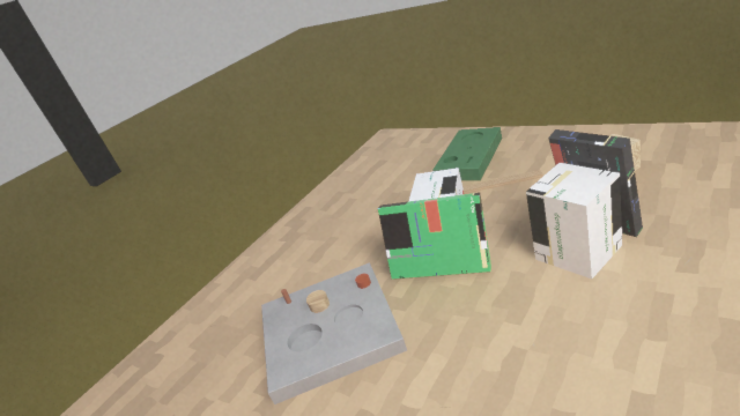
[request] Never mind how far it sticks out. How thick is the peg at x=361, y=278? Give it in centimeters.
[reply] Approximately 1.5 centimetres.
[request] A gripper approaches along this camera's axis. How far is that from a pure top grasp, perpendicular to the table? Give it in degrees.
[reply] Approximately 61 degrees.
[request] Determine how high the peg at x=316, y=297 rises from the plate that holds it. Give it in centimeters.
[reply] Approximately 1.1 centimetres.
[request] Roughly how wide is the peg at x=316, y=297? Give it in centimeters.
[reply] Approximately 2.2 centimetres.
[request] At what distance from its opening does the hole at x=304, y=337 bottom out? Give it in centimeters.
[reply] Approximately 1.0 centimetres.
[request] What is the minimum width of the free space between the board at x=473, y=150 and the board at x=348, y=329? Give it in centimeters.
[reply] Approximately 19.7 centimetres.
